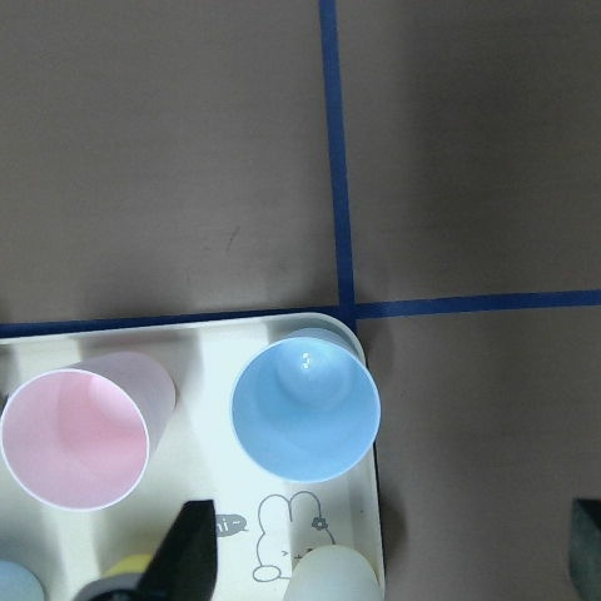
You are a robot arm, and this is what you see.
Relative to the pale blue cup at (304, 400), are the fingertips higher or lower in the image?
Lower
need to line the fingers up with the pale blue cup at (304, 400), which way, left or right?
Left
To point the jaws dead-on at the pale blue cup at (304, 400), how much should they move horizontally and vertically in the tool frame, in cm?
4.6 cm left, 3.1 cm down
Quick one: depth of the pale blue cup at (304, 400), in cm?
About 38.0 cm
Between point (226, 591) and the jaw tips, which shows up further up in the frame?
The jaw tips
